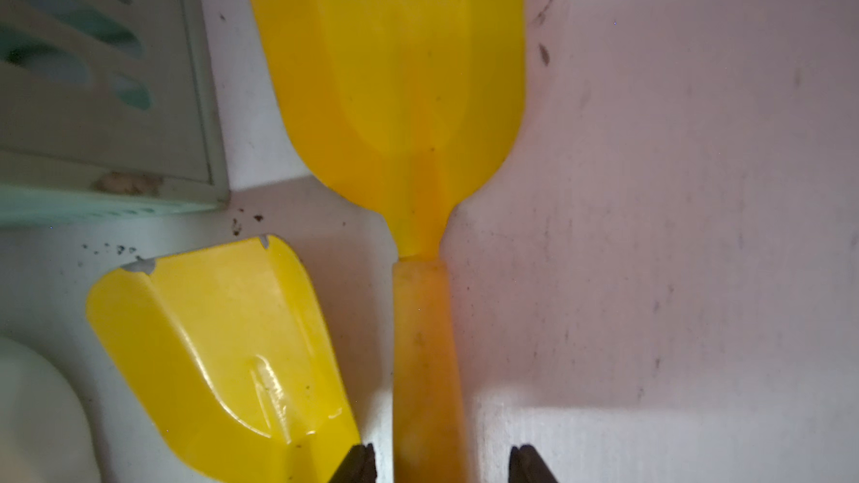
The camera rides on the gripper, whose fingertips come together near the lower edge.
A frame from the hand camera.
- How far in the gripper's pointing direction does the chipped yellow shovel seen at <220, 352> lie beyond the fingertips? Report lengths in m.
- 0.029 m forward.
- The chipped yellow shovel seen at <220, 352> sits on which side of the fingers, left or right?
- Left, judging by the image.
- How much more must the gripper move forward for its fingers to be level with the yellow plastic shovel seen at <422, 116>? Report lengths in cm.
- It's 4.4 cm.
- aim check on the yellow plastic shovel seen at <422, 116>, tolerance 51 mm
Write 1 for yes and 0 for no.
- 0
